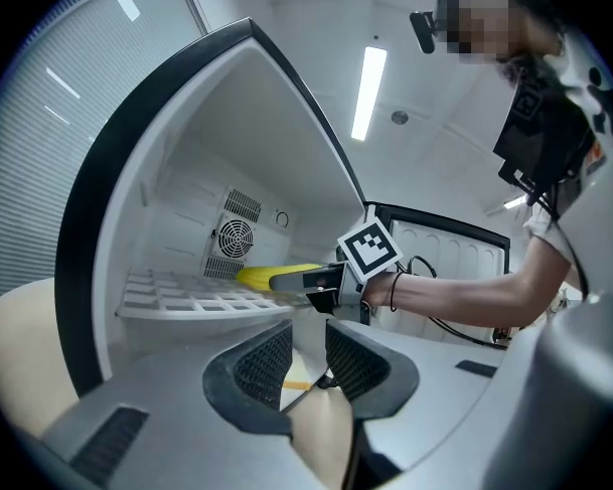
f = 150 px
the shelf at (x=184, y=296) or the surface at (x=361, y=360) nearer to camera
=> The surface at (x=361, y=360) is nearer.
In this picture, how far from the camera is the surface at (x=304, y=349)? Round it.
=> The surface at (x=304, y=349) sits about 0.34 metres away.
Let me check the distance from the shelf at (x=184, y=296) to the surface at (x=241, y=151). Round it.
=> About 0.22 metres, straight-line.
With the surface at (x=270, y=358) as zero, what's the depth of the surface at (x=307, y=273)? Round it.
=> 0.13 metres behind.
does the surface at (x=241, y=151) sit closer to the lens than the surface at (x=199, y=255) does
Write 1 for yes and 0 for no.
=> 1
How far does the camera sit from the surface at (x=212, y=201)? Round it.
=> Somewhere near 0.26 metres.
